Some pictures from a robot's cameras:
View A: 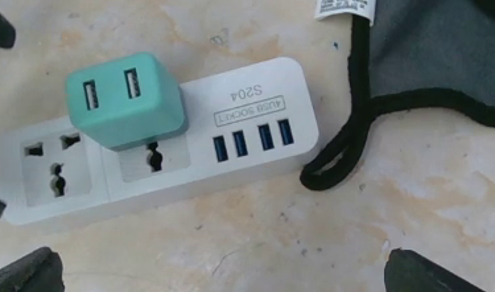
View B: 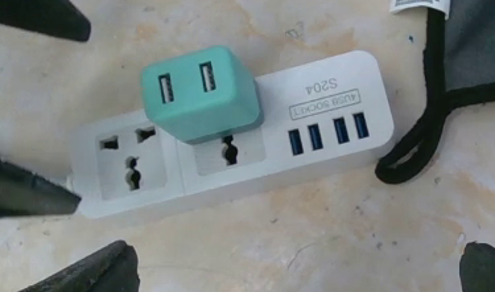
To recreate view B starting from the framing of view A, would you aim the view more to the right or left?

Left

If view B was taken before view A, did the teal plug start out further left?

No

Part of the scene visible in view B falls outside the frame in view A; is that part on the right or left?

Left

